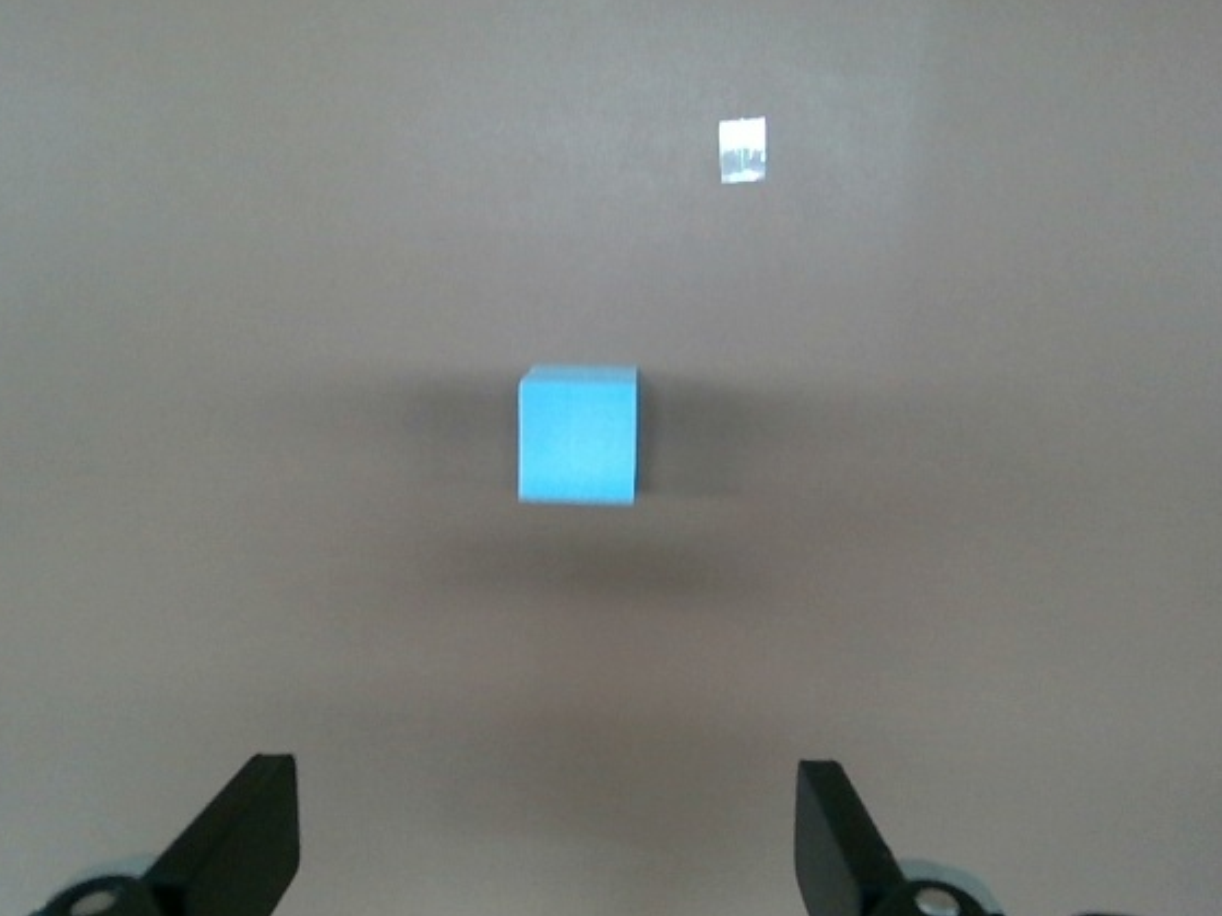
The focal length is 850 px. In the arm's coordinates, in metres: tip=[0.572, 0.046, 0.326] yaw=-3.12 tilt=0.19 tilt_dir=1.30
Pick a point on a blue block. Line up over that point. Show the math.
Blue block: at (576, 407)
Going straight down, the gripper lands at: (611, 435)
Gap right in the image ~ -0.018 m
Gap up in the image ~ 0.013 m
Image right, in the arm's axes = (cos(yaw), sin(yaw)) = (cos(-3.12), sin(-3.12)) = (-1.000, -0.022)
Image up, in the arm's axes = (-sin(yaw), cos(yaw)) = (0.022, -1.000)
Move = gap right * image right + gap up * image up = -0.018 * (-1.000, -0.022) + 0.013 * (0.022, -1.000) = (0.018, -0.013) m
Target = tip + move = (0.572, 0.046) + (0.018, -0.013) = (0.590, 0.033) m
Length of the move = sqrt(0.018**2 + (-0.013)**2) = 0.022 m
Lined up before moving (within 0.02 m)? 0.022 >= 0.02, so no
